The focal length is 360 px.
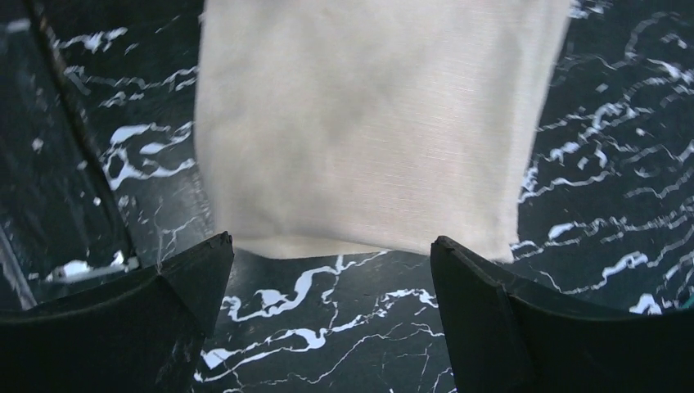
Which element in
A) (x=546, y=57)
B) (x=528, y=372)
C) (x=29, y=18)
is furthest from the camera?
(x=546, y=57)

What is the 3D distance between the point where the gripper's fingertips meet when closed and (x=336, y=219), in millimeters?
127

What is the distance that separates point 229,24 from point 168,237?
0.160m

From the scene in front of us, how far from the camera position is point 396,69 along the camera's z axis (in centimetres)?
27.2

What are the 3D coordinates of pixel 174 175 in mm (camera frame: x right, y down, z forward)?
(-125, -18, 256)

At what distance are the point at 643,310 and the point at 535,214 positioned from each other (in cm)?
16.1

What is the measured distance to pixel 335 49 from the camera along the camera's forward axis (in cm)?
26.5

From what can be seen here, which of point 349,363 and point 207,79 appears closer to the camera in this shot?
point 207,79

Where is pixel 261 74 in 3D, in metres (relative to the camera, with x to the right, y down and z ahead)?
(-0.063, -0.092, 0.259)

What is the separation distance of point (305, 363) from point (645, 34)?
0.416m

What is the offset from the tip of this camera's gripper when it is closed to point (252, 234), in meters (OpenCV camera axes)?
(-0.064, 0.008, 0.119)

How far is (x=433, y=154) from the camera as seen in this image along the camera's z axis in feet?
0.937

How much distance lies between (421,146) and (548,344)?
9.07 inches

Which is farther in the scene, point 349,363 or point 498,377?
point 349,363

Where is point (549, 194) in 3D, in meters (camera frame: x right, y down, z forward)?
(0.180, -0.005, 0.315)

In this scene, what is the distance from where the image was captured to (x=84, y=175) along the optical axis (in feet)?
0.809

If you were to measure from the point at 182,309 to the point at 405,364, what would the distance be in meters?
0.248

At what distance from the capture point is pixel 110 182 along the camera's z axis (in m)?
0.248

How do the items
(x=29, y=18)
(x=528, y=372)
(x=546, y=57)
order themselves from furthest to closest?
(x=546, y=57)
(x=29, y=18)
(x=528, y=372)

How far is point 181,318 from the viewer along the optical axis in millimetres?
102

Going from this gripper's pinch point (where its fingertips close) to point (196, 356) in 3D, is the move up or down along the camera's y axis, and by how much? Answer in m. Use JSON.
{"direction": "down", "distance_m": 0.033}

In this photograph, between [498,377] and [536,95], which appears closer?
[498,377]

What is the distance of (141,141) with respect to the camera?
9.82 inches

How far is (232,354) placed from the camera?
275 mm

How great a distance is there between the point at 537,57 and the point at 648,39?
0.132 meters

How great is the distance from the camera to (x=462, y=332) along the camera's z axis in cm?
10.9

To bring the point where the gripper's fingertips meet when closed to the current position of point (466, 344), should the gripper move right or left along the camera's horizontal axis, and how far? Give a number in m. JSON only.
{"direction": "right", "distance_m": 0.043}
